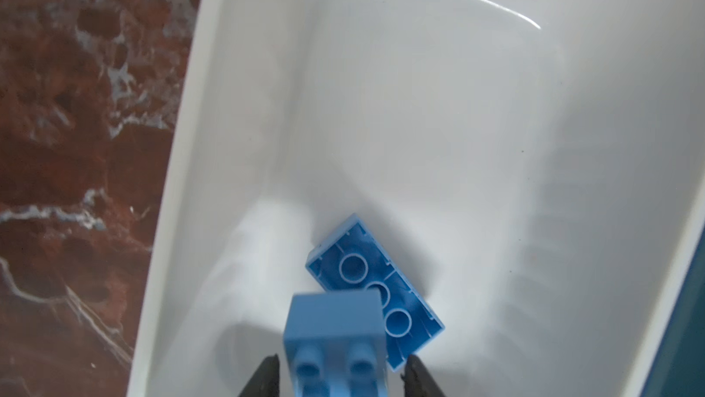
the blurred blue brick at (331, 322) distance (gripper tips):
0.02 meters.
